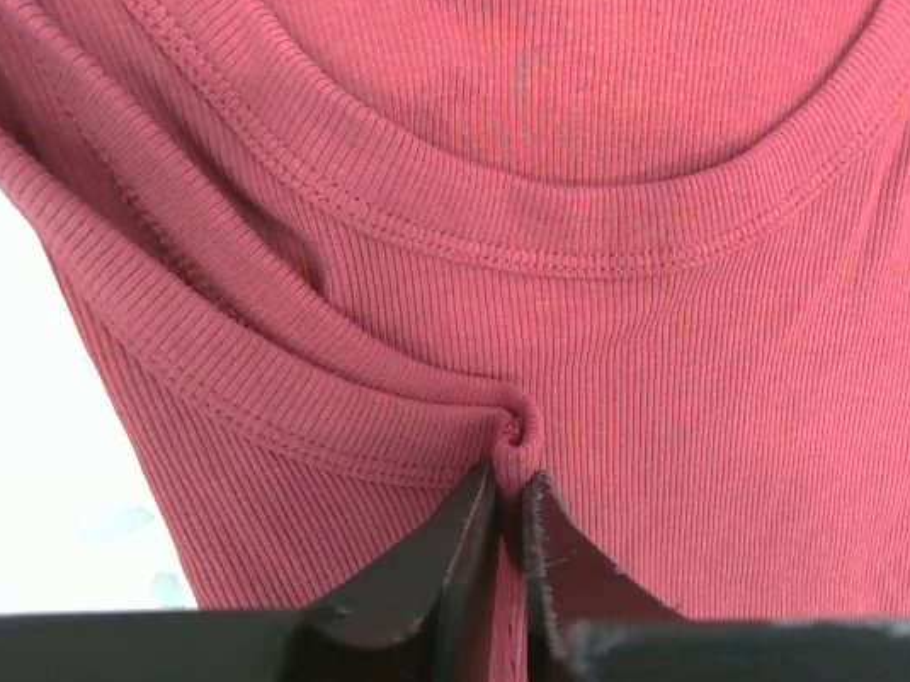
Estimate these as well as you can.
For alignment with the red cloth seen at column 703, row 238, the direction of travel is right.
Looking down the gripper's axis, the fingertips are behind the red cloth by 4.4 cm.
